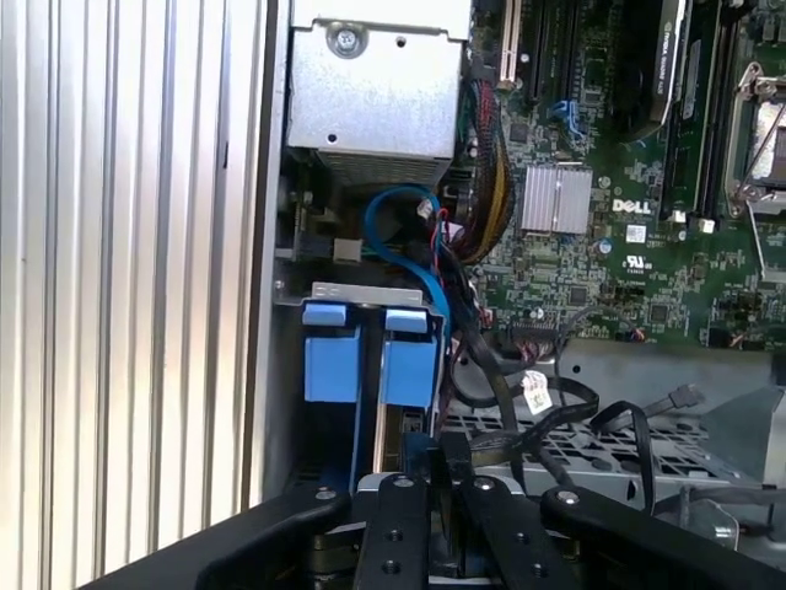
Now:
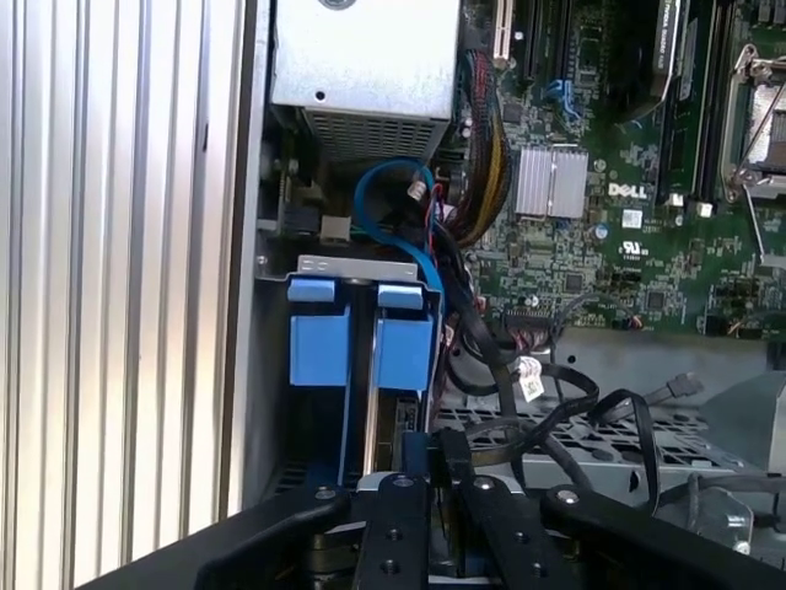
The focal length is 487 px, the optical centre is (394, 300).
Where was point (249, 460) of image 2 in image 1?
[268, 467]
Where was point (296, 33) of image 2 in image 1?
[310, 81]
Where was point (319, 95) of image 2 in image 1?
[332, 137]
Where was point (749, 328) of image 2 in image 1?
[752, 341]
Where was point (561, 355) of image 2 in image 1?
[566, 365]
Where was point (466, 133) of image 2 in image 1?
[473, 153]
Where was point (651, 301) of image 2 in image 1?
[654, 314]
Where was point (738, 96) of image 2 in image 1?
[742, 113]
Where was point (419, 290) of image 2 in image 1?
[423, 315]
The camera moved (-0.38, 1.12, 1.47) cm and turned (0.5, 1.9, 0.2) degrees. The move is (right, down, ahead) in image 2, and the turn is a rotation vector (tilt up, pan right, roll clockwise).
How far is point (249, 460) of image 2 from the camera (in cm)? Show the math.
Match in image 1: (268, 467)
Lens distortion: small
With the camera's turn undone = (268, 467) rotated by (-0.5, -1.9, -0.2) degrees = (251, 474)
Disparity in y = 474 - 460 = 14 px
Pixels from centre = 474 - 300 = 174 px
Depth = (focal length * move down - pixels from centre * move ahead) / disparity = (487 * 1.12 - 174 * 1.47) / 14 = (545.44 - 255.78) / 14 = 289.66 / 14 = 20.7 cm
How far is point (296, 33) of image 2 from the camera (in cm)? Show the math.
Match in image 1: (310, 81)
Lens distortion: small
With the camera's turn undone = (310, 81) rotated by (-0.5, -1.9, -0.2) degrees = (293, 85)
Disparity in y = 85 - 33 = 52 px
Pixels from centre = 85 - 300 = -215 px
Depth = (focal length * move down - pixels from centre * move ahead) / disparity = (487 * 1.12 - (-215) * 1.47) / 52 = (545.44 - (-316.05)) / 52 = 861.49 / 52 = 16.6 cm
